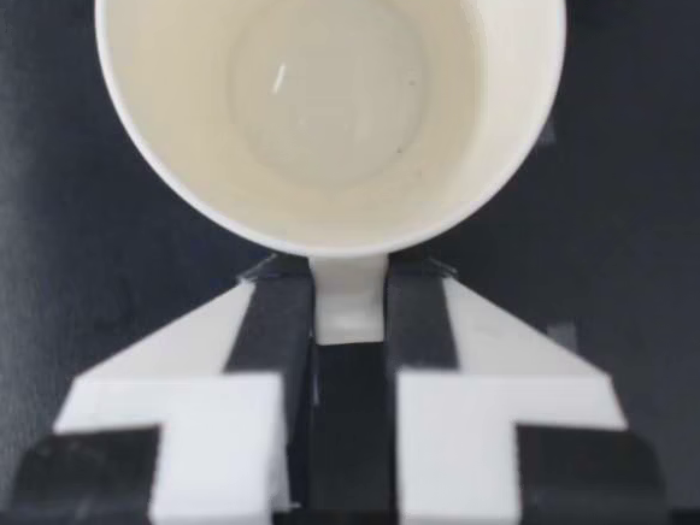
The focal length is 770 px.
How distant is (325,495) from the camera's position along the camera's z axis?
0.266 metres

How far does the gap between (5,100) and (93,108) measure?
3.1 centimetres

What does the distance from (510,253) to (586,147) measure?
1.76 inches

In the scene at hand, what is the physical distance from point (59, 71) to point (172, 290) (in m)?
0.087

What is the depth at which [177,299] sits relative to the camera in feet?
0.882

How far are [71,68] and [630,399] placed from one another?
0.740ft

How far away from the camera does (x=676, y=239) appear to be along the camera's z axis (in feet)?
0.864

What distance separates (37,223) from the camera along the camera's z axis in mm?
270

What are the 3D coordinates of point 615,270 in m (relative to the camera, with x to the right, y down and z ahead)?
(0.091, 0.003, 0.264)

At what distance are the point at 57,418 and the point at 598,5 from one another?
23.7 centimetres

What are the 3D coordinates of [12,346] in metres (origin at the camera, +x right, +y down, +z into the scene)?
(-0.119, 0.030, 0.270)

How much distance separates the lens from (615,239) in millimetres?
264

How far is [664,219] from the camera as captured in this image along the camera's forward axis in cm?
26.4

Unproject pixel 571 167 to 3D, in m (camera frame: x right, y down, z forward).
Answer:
(0.076, -0.033, 0.265)

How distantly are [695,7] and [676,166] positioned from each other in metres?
0.055

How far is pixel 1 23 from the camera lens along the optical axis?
269mm

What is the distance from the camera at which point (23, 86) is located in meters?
0.269

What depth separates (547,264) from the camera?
26.5 centimetres
